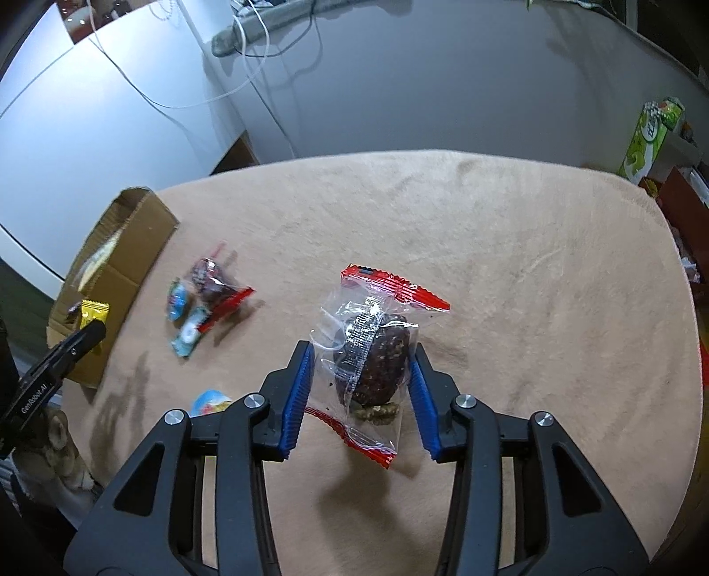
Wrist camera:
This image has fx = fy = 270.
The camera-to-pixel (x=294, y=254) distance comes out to 22 centimeters.
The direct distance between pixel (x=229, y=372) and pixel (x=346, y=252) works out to 13 centimeters.
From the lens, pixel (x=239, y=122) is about 65 centimeters away.
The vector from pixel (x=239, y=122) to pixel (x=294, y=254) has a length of 69 centimeters.
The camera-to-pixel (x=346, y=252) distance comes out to 21 centimeters.
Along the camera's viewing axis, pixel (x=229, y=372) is 18 centimeters out.
